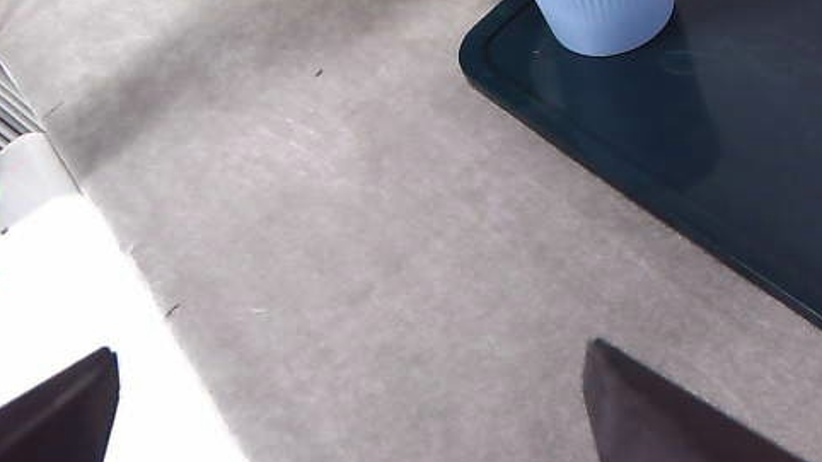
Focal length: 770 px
Give me the side offset to the tray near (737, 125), measured from the fingertips.
(A) 15.5 centimetres to the right (B) 15.5 centimetres to the left
Answer: (A)
How far forward of the tool tip is the tray, along the tool axis?
(A) 71.4 centimetres (B) 19.3 centimetres (C) 137.3 centimetres (D) 37.2 centimetres
Answer: (B)
